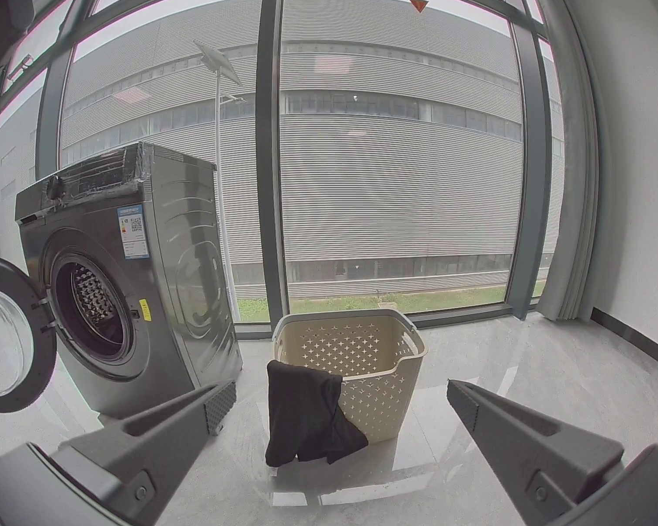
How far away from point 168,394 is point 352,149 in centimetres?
115.1

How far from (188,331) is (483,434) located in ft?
2.067

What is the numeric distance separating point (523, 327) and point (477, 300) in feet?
1.104

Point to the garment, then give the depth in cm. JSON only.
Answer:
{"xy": [305, 415], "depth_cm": 44.5}

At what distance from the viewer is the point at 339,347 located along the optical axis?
28.44 inches

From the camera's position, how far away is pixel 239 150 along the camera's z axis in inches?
36.79

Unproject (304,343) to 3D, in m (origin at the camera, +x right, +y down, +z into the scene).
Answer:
(-0.081, 0.258, 0.706)

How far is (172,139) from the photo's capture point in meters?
0.886

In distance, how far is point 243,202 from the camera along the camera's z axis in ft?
3.246

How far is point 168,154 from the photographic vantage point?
0.438m

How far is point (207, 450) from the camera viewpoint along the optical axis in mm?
526

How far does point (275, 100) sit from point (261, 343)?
1139 mm

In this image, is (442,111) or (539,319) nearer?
(442,111)

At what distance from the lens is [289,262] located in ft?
3.601

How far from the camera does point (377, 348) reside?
731 millimetres

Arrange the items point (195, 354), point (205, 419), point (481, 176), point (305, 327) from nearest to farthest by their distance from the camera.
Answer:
point (205, 419) < point (195, 354) < point (305, 327) < point (481, 176)

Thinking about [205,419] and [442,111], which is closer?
[205,419]

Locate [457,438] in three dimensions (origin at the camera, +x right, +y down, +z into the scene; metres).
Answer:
(0.403, 0.555, 0.536)
